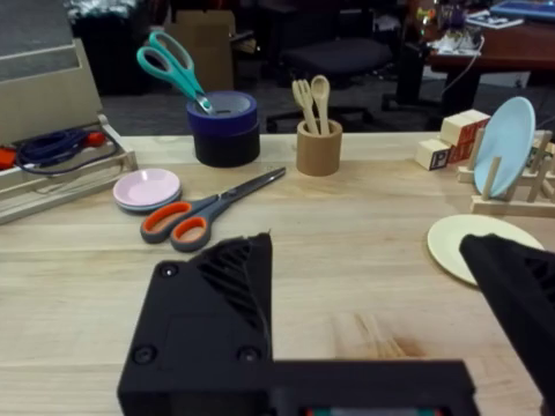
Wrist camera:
What is the depth value of the pale blue plate seen at (505, 143)? (Unit: cm) Tell me briefly. Roughly 48.3 centimeters.
What distance is the dish rack seen at (535, 186) from the camera at? (Unit: cm) Tell me briefly. The dish rack seen at (535, 186) sits about 48.3 centimeters away.
For this image, determine the depth of point (141, 178). (Unit: cm) Tell me briefly. About 53.5 centimeters from the camera.
